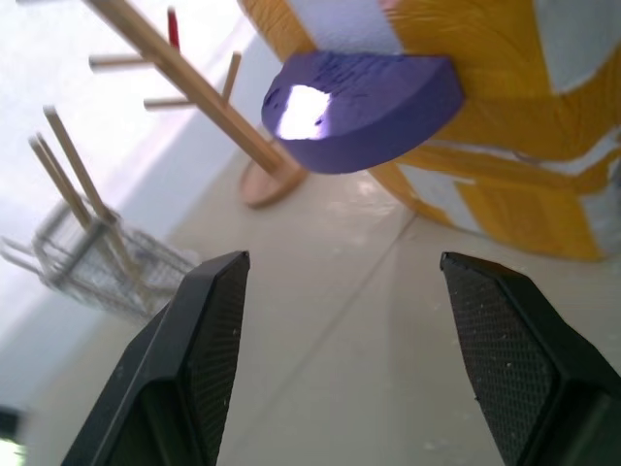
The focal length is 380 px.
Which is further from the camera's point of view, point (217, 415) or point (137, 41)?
point (137, 41)

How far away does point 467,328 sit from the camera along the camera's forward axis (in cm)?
9.2

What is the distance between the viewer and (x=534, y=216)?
0.19 metres

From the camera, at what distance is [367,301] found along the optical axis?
296 millimetres

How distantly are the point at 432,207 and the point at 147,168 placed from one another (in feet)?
1.91

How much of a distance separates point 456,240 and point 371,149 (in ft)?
0.52

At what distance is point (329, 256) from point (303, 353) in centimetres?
9.1

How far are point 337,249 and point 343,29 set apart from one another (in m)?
0.22

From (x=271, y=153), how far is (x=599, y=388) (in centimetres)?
44.4

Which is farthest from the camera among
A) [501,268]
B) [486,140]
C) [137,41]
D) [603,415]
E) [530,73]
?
[137,41]

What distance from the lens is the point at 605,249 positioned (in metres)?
0.19

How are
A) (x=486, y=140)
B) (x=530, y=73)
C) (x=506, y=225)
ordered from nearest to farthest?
(x=530, y=73)
(x=486, y=140)
(x=506, y=225)

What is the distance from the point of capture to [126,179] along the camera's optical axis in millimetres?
676

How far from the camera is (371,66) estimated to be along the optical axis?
0.14 metres

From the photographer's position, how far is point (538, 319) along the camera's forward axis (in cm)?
6.7

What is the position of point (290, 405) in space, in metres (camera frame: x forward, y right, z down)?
(0.285, -0.015, 0.127)

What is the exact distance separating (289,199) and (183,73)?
0.580ft

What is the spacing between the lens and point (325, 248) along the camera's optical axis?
36.3cm

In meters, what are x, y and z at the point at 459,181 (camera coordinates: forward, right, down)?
(0.204, 0.079, -0.029)

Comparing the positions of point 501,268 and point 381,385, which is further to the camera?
point 381,385

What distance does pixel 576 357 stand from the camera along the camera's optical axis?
0.200 ft

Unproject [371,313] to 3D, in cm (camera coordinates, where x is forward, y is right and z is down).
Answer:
(28.7, 4.5, 5.8)

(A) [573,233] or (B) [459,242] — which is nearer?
(A) [573,233]
